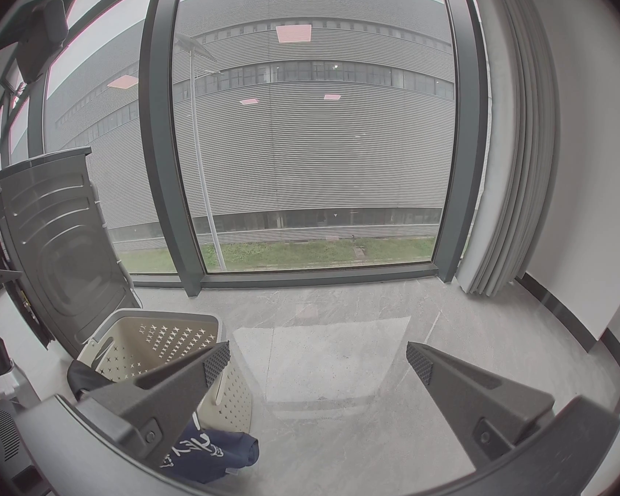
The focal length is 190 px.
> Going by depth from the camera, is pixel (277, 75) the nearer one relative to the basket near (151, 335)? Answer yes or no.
no
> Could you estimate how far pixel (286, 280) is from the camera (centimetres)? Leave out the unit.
102.8
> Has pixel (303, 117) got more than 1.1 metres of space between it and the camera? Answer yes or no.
no
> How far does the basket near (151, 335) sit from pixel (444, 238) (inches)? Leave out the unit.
54.9
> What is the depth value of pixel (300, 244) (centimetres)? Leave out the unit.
101.9
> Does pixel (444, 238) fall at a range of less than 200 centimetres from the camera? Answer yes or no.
yes
